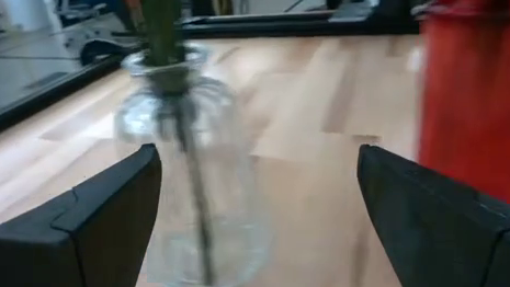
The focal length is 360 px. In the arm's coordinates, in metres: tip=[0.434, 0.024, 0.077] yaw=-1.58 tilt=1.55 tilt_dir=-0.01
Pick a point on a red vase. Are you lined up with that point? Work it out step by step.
Red vase: at (493, 66)
Spot straight below the gripper: below the picture
Error right in the picture ≈ 0.100 m
Error up in the picture ≈ 0.044 m
Picture right, in the arm's axes = (cos(yaw), sin(yaw)) = (cos(-1.58), sin(-1.58)) = (-0.009, -1.000)
Picture up, in the arm's axes = (-sin(yaw), cos(yaw)) = (1.000, -0.009)
Move = error right × picture right + error up × picture up = 0.100 × (-0.009, -1.000) + 0.044 × (1.000, -0.009) = (0.043, -0.100) m
New position = tip + move = (0.434, 0.024) + (0.043, -0.100) = (0.477, -0.076) m
Distance to move = √(0.043² + (-0.100)²) = 0.109 m
Lined up (within 0.02 m)? 0.109 ≥ 0.02, so no
